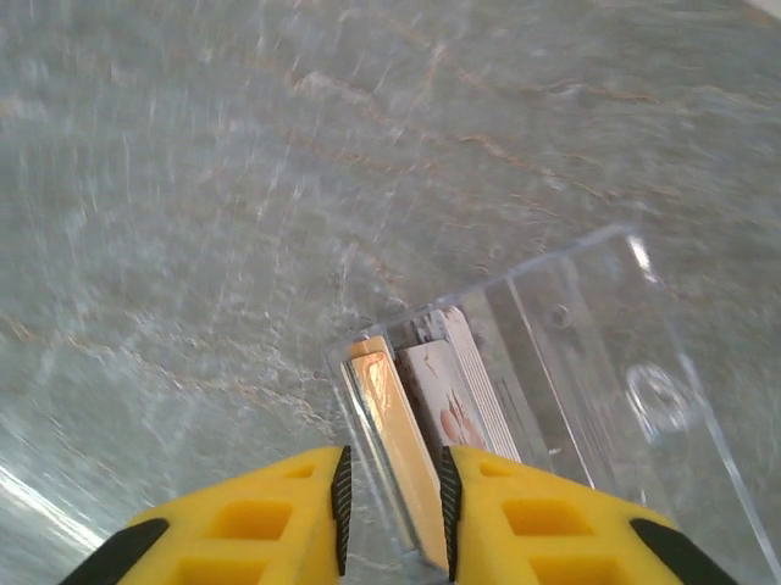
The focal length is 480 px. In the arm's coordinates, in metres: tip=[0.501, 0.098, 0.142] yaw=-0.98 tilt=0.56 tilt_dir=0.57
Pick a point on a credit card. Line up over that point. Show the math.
Credit card: pixel (393, 421)
Going straight down, the gripper lands at: (394, 410)
Offset right in the image: about 0.000 m
Offset up in the image: about -0.006 m
Image right, in the arm's axes = (cos(yaw), sin(yaw)) = (cos(-0.98), sin(-0.98)) = (0.557, -0.830)
Image up, in the arm's axes = (-sin(yaw), cos(yaw)) = (0.830, 0.557)
Move = offset right * image right + offset up * image up = 0.000 * (0.557, -0.830) + (-0.006) * (0.830, 0.557) = (-0.005, -0.003) m
Target = tip + move = (0.501, 0.098) + (-0.005, -0.003) = (0.496, 0.095) m
Length of the move = sqrt((-0.005)^2 + (-0.003)^2) = 0.006 m
Already lined up (within 0.02 m)? 0.006 < 0.02, so yes
